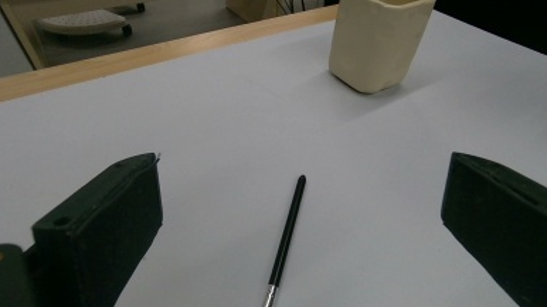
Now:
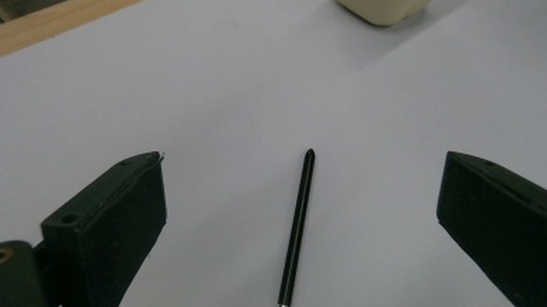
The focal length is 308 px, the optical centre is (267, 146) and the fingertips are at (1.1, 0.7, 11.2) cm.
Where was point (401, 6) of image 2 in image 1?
[380, 77]
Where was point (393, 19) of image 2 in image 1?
[374, 88]
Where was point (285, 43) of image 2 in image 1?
[288, 98]
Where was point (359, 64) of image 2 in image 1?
[346, 118]
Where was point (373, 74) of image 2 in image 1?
[356, 126]
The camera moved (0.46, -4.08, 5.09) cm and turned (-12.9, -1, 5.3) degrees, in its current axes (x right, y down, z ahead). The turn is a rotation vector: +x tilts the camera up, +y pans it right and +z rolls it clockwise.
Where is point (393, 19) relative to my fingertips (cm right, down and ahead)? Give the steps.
In image 1: (374, 88)
Lens distortion: small
Without the rotation = (374, 88) rotated by (12.9, 1, -5.3) degrees = (379, 0)
Shift in y = 0 − 19 = -19 px
Pixels from centre = 0 − 146 = -146 px
Depth = (focal length × move down − pixels from centre × move ahead) ÷ shift = (308 × (-4.08) − (-146) × 5.09) ÷ (-19) = (-1256.64 − (-743.14)) ÷ (-19) = -513.5 ÷ (-19) = 27.0 cm
Right of the camera ≈ 11.1 cm
Down from the camera ≈ -11.3 cm
From the fingertips = (right, down, depth) − fingertips = (11.1, -11.3, 27.0) − (1.1, 0.7, 11.2) = (10.0, -12.0, 15.8) cm
Would the fingertips close on that exact spot? no
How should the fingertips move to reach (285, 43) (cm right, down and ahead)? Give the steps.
In image 1: (288, 98)
Lens distortion: small
Without the rotation = (288, 98) rotated by (12.9, 1, -5.3) degrees = (287, 21)
Shift in y = 21 − 43 = -22 px
Pixels from centre = 21 − 146 = -125 px
Depth = (focal length × move down − pixels from centre × move ahead) ÷ shift = (308 × (-4.08) − (-125) × 5.09) ÷ (-22) = (-1256.64 − (-636.25)) ÷ (-22) = -620.39 ÷ (-22) = 28.2 cm
Right of the camera = (x − centre x) × depth ÷ focal length = (285 − 267) × 28.2 ÷ 308 = 1.6 cm
Down from the camera = (y − centre y) × depth ÷ focal length = (43 − 146) × 28.2 ÷ 308 = -9.4 cm
From the fingertips = (right, down, depth) − fingertips = (1.6, -9.4, 28.2) − (1.1, 0.7, 11.2) = (0.5, -10.1, 17.0) cm
Would the fingertips close on that exact spot? no
